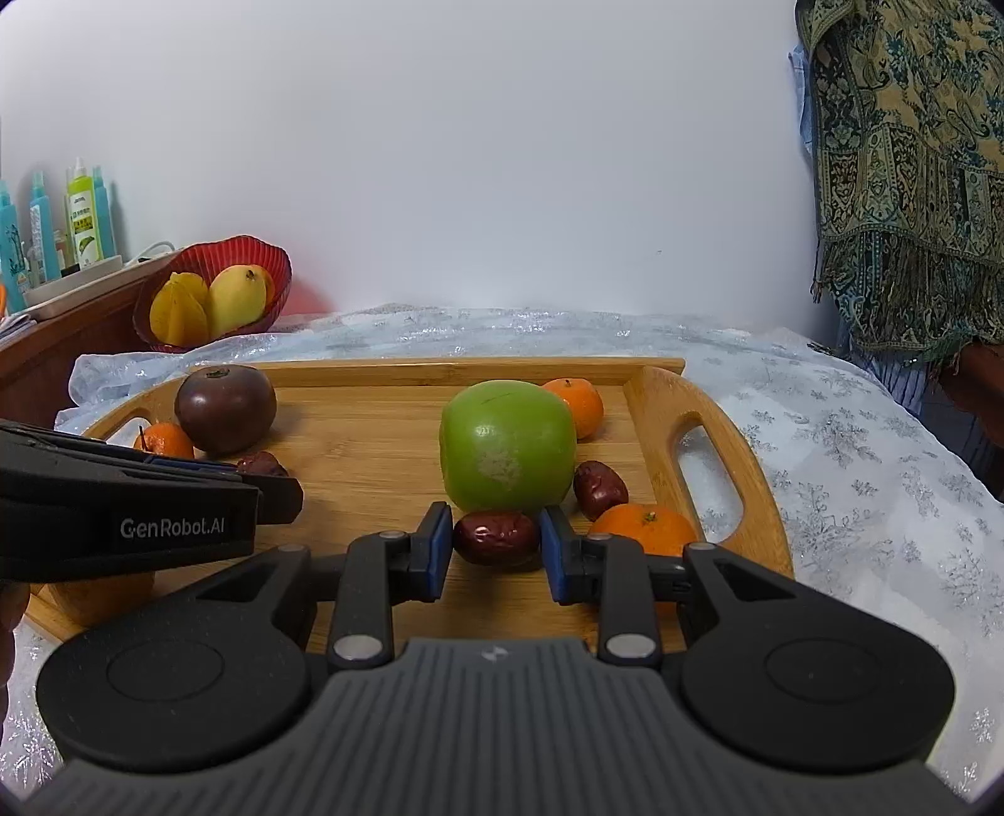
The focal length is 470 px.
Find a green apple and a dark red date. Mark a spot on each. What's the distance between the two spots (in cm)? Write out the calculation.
Green apple: at (507, 448), depth ≈ 16.1 cm
Dark red date: at (496, 537), depth ≈ 14.1 cm
Gap across the image ≈ 2.6 cm
Depth gap = 16.1 - 14.1 = 2.0 cm
Distance = √(gap across the image² + depth gap²) = √(2.6² + 2.0²) = 3.3 cm
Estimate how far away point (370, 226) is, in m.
0.588
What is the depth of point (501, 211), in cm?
56.4
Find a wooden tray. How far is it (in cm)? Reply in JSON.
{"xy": [651, 402], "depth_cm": 25.7}
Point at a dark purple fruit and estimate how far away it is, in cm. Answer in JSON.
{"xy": [224, 410], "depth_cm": 22.7}
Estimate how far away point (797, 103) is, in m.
0.432
